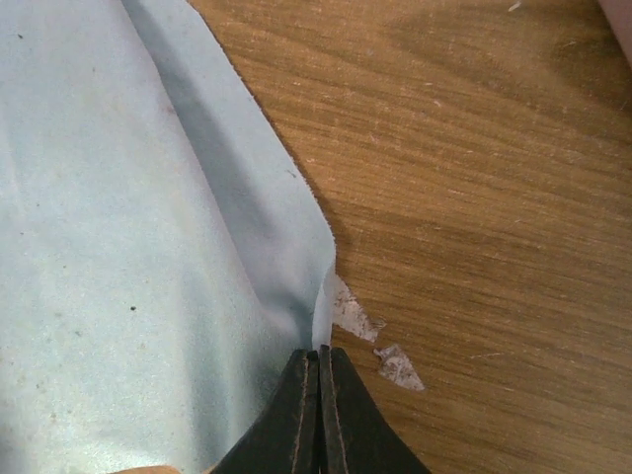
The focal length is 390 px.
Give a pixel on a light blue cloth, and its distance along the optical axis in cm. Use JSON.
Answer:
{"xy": [118, 247], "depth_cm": 10.3}

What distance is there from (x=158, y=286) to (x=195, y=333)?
0.051 feet

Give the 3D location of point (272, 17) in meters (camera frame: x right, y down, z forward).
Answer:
(-0.011, -0.055, 0.095)

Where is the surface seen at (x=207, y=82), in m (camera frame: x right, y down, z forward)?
(-0.028, -0.040, 0.097)

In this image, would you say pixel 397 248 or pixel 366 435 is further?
pixel 397 248

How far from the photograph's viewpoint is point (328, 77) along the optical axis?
3.69 inches

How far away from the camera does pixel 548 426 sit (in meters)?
0.090

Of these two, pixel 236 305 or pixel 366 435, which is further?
pixel 236 305

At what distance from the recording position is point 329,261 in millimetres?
96

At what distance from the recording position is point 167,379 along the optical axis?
4.06 inches

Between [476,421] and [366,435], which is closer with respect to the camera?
[366,435]

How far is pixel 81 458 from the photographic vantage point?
10.9 centimetres

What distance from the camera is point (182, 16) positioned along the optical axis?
3.85 inches

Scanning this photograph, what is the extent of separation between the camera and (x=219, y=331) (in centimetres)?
9.9

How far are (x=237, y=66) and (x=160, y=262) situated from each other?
0.177 feet

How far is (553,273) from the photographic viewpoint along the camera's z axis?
8.9 centimetres

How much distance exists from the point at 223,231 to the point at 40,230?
0.176ft
